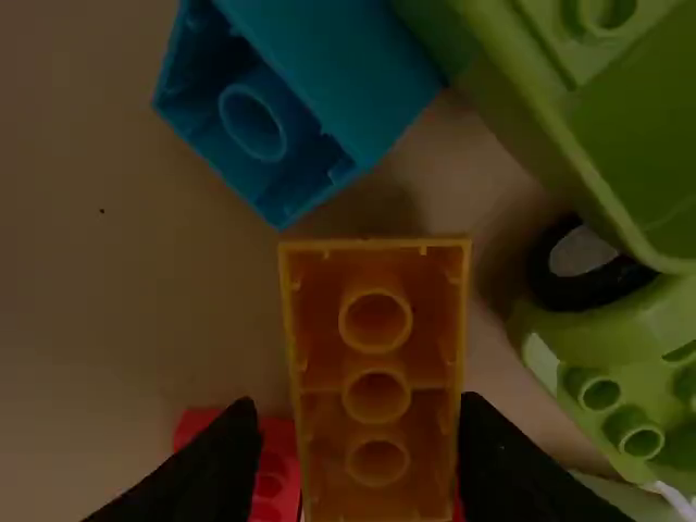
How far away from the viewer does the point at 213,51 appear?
65mm

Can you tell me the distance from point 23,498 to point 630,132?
17.1 cm

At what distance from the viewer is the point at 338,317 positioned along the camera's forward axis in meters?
0.082

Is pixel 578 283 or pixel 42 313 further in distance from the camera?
pixel 42 313

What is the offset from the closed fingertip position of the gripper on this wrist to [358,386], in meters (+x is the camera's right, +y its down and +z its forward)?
(0.000, -0.011, -0.011)

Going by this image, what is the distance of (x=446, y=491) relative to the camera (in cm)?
8.3

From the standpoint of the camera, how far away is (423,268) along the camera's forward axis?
8.0 centimetres

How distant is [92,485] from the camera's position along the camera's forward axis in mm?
118

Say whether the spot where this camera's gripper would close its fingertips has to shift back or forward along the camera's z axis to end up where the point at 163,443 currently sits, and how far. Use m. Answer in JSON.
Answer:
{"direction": "forward", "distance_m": 0.018}

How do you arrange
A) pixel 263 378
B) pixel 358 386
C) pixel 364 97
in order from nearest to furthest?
pixel 364 97 < pixel 358 386 < pixel 263 378

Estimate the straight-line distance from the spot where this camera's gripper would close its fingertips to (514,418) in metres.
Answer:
0.044

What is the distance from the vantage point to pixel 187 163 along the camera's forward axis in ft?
0.290

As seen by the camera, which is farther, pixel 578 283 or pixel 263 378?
pixel 263 378

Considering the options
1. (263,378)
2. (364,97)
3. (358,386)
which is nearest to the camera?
(364,97)

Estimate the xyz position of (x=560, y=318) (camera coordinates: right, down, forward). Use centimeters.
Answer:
(3.8, 1.0, 7.9)

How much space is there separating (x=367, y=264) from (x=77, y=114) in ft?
0.217

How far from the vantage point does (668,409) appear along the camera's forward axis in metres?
0.083

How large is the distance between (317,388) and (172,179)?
0.053 meters

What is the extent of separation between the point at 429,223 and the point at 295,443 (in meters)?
0.063

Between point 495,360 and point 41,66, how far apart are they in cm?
11.7

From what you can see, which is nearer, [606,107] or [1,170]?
[606,107]

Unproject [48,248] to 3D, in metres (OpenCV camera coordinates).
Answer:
(-0.070, -0.004, 0.095)

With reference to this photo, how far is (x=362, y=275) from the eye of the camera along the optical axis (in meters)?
0.077

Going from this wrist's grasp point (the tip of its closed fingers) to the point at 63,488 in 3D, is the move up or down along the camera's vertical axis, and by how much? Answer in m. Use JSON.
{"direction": "down", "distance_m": 0.029}

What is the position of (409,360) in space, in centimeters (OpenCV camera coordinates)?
(1.0, 1.8, 8.1)

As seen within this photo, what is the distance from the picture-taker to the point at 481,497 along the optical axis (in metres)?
0.079

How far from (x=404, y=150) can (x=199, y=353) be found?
6.8 centimetres
